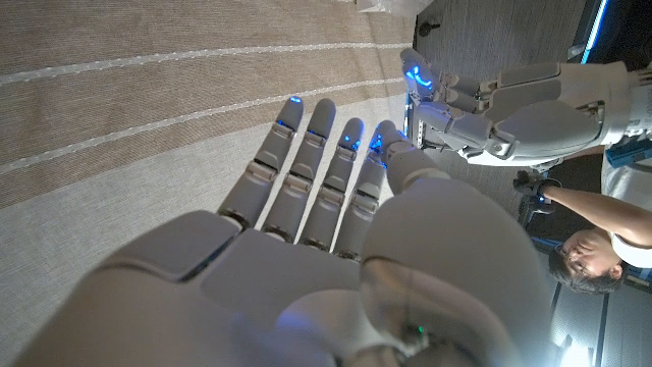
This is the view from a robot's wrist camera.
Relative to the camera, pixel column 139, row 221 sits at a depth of 19.7 inches.
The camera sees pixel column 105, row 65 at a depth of 15.7 inches.
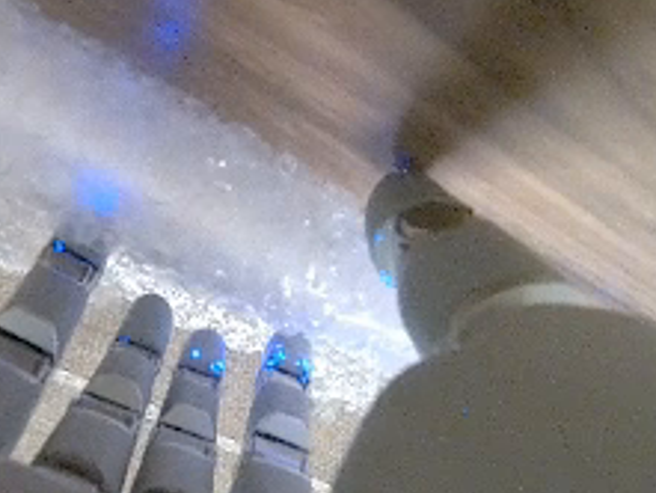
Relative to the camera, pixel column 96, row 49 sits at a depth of 5.3 inches.
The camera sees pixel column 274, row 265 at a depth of 5.4 inches.
